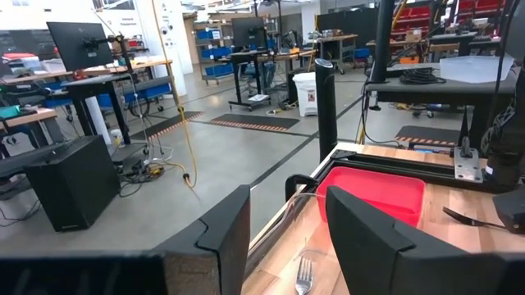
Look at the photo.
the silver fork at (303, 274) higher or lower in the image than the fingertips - Lower.
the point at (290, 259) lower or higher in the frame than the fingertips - Lower.
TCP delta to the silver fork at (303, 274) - Right 50 millimetres, then down 272 millimetres, then forward 228 millimetres.
